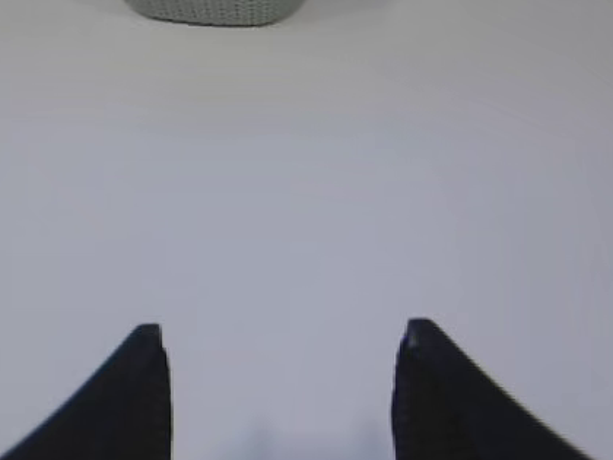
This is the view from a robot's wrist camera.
Query: Taking the spot at column 250, row 192 as the reference, how far behind it is the spot at column 534, row 43 in depth?
Result: By about 79 millimetres.
Query: Taking the spot at column 310, row 295 as the reference, how far behind it is the spot at column 218, row 85 in depth?
Result: By about 86 millimetres.
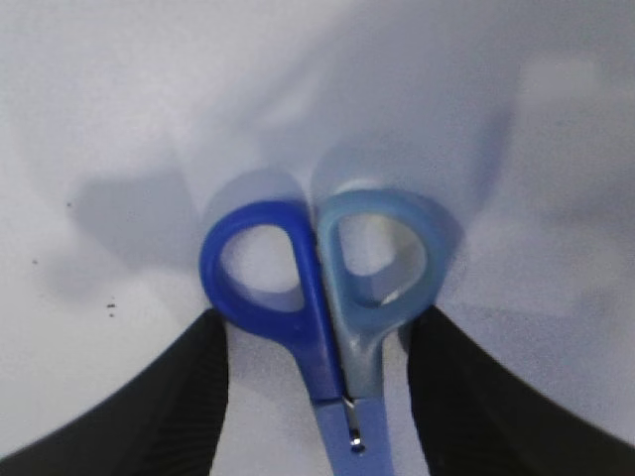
Query: Taking the spot at column 322, row 170 as the reference, how far behind it is the spot at column 227, row 370 in depth?
Result: By about 20 millimetres.
Query: Taking the spot at column 174, row 454 as the reference, how far behind it is the spot at column 352, row 379 in depth?
Result: By about 35 millimetres.
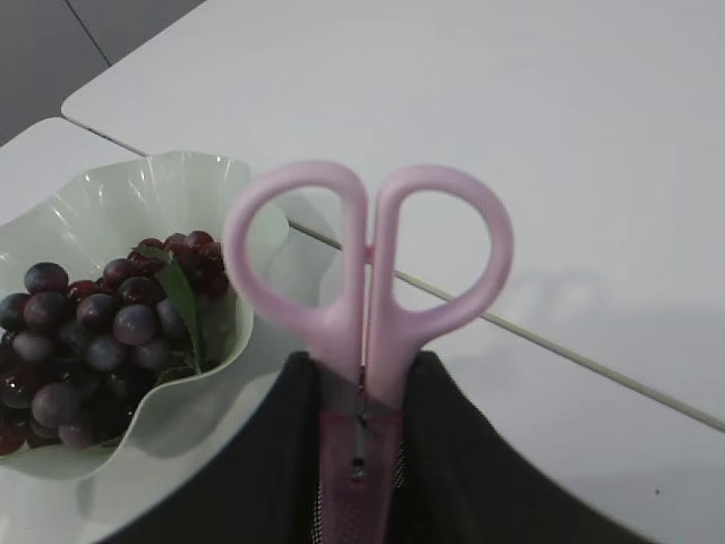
Query: Taking the spot at column 380, row 309 as the reference, how far behind it is the spot at column 232, row 66 in depth?
Result: By about 458 millimetres.
Query: Taking the spot at column 383, row 39 as the reference, how far behind it is the spot at column 100, row 44 in depth?
Result: By about 395 millimetres.
